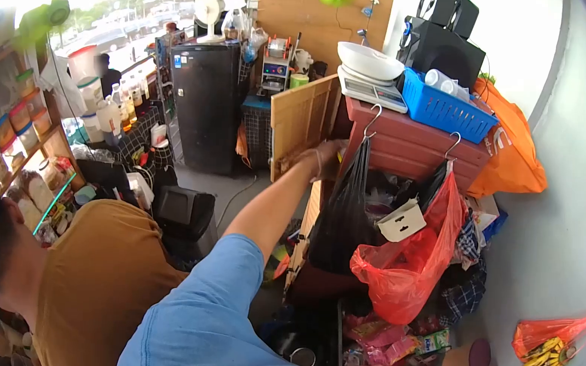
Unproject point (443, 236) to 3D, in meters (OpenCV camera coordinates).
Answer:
(0.313, 0.106, 0.398)

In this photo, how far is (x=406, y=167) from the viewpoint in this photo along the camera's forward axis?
1.572 feet

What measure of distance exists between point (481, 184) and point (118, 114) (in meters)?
1.37

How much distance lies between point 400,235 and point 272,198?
10.63 inches

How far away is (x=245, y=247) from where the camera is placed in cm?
35.4

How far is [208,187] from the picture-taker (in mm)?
2319

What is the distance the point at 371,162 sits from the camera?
0.49 meters

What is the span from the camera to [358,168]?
17.72 inches

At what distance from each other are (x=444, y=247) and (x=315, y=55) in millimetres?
2061

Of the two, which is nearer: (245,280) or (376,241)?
(245,280)

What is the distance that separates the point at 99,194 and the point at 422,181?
117.3cm

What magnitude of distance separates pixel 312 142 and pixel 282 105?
0.26 m

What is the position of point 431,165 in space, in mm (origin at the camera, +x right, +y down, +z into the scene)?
(317, -44, 463)

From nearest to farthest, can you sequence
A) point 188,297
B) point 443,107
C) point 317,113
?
point 188,297 < point 443,107 < point 317,113

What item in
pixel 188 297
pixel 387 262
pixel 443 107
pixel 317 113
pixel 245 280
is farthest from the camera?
pixel 317 113

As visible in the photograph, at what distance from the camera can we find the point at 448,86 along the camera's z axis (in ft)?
1.35

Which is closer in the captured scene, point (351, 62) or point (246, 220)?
point (246, 220)

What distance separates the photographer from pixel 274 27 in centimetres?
174.3

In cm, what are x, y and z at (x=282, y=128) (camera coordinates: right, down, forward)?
(-2.4, -13.3, 55.5)

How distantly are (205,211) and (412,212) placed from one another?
1.17 meters

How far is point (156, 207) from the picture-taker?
1.20 meters

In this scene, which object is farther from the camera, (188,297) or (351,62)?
(351,62)

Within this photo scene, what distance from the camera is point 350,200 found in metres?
0.48
